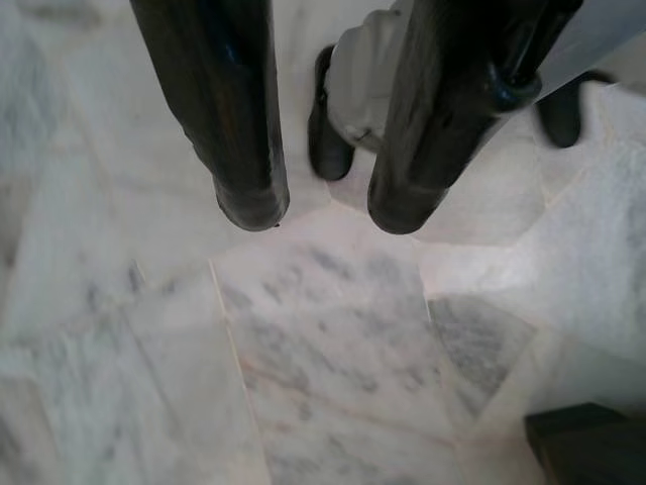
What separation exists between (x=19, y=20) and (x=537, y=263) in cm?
88.7

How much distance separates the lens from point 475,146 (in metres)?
0.07

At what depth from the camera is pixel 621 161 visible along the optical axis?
24.89 inches

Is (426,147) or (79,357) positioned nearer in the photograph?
(426,147)

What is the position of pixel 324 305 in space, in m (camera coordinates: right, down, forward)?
(-0.002, 0.106, 0.647)

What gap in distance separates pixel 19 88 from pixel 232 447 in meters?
0.66

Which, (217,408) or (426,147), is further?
(217,408)

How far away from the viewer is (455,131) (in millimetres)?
62

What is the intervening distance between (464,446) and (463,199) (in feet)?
1.37

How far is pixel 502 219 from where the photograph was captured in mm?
639

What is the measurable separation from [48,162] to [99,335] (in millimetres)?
287

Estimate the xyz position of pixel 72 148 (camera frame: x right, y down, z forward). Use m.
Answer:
(-0.394, -0.144, 0.615)

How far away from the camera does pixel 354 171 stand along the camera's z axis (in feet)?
2.05

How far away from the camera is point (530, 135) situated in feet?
2.04

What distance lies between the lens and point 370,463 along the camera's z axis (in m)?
0.67

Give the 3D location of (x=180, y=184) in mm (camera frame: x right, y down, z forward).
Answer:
(-228, -88, 626)

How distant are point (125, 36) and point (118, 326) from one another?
1.490 feet

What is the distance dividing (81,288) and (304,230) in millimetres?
373

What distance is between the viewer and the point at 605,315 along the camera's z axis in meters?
0.67

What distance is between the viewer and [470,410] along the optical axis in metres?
0.67

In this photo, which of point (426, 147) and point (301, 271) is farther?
point (301, 271)
